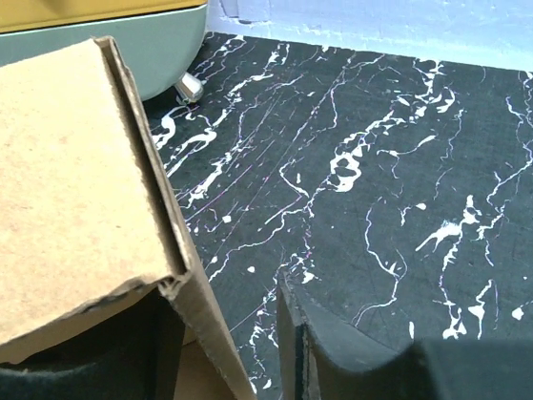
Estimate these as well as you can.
Operator: What lateral correction lines the TCP up with the box located at (18, 231)?
Robot: left: 3.9 centimetres
